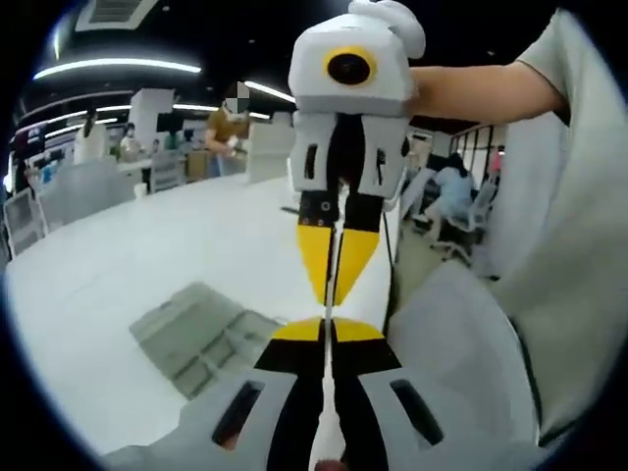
Compute the depth of the point at [279, 84] in camera coordinates. 3.90 m
Which is at a greater distance from the camera, the point at [201, 78] or the point at [354, 222]? the point at [201, 78]
Of the two, the point at [196, 80] and the point at [366, 97], which is closest to the camera? the point at [366, 97]
distance camera the point at [206, 71] 3.03 m
